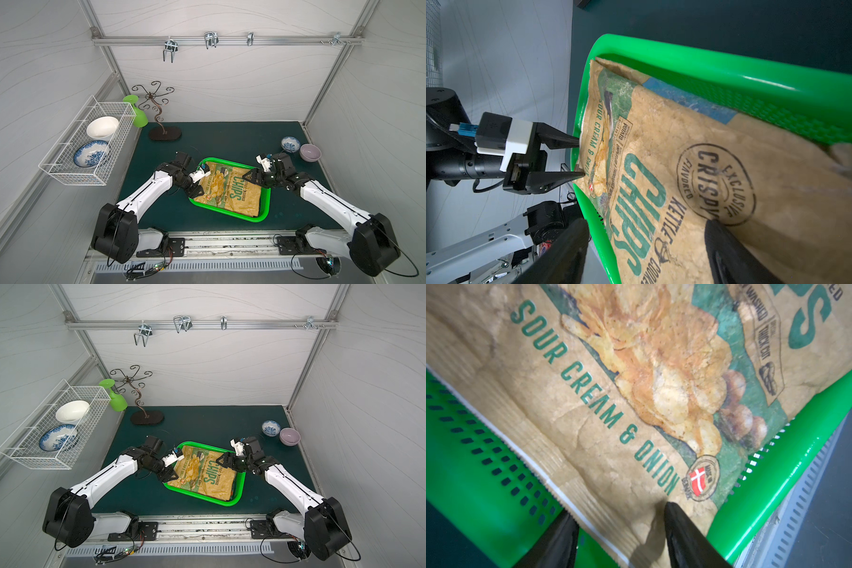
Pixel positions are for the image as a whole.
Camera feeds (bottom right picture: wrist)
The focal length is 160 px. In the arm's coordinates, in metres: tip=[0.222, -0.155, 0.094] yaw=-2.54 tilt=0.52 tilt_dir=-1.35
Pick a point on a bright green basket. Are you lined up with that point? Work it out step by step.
Bright green basket: pixel (471, 455)
Going straight down, the gripper lands at: (622, 511)
Error right in the picture ≈ -0.076 m
Error up in the picture ≈ 0.035 m
Picture right, in the arm's axes = (cos(yaw), sin(yaw)) = (cos(-2.54), sin(-2.54)) = (-0.824, -0.566)
Picture up, in the arm's axes = (-sin(yaw), cos(yaw)) = (0.566, -0.824)
Move = error right · picture right + error up · picture up = -0.076 · (-0.824, -0.566) + 0.035 · (0.566, -0.824) = (0.082, 0.014) m
New position = tip + move = (0.222, -0.155) + (0.082, 0.014) = (0.304, -0.141) m
Length of the move = √(0.082² + 0.014²) = 0.083 m
Lined up (within 0.02 m)? 0.083 ≥ 0.02, so no
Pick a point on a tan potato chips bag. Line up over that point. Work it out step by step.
Tan potato chips bag: pixel (618, 387)
Going straight down, the gripper lands at: (622, 511)
Error right in the picture ≈ -0.004 m
Error up in the picture ≈ 0.068 m
Picture right, in the arm's axes = (cos(yaw), sin(yaw)) = (cos(-2.54), sin(-2.54)) = (-0.824, -0.566)
Picture up, in the arm's axes = (-sin(yaw), cos(yaw)) = (0.566, -0.824)
Move = error right · picture right + error up · picture up = -0.004 · (-0.824, -0.566) + 0.068 · (0.566, -0.824) = (0.042, -0.054) m
New position = tip + move = (0.222, -0.155) + (0.042, -0.054) = (0.264, -0.209) m
Length of the move = √(0.042² + (-0.054)²) = 0.068 m
Lined up before moving (within 0.02 m)? 0.068 ≥ 0.02, so no
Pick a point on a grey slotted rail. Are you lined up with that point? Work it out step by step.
Grey slotted rail: pixel (803, 517)
Going straight down, the gripper lands at: (622, 511)
Error right in the picture ≈ 0.299 m
Error up in the picture ≈ -0.085 m
Picture right, in the arm's axes = (cos(yaw), sin(yaw)) = (cos(-2.54), sin(-2.54)) = (-0.824, -0.566)
Picture up, in the arm's axes = (-sin(yaw), cos(yaw)) = (0.566, -0.824)
Move = error right · picture right + error up · picture up = 0.299 · (-0.824, -0.566) + (-0.085) · (0.566, -0.824) = (-0.294, -0.099) m
New position = tip + move = (0.222, -0.155) + (-0.294, -0.099) = (-0.072, -0.254) m
Length of the move = √((-0.294)² + (-0.099)²) = 0.310 m
Lined up (within 0.02 m)? 0.310 ≥ 0.02, so no
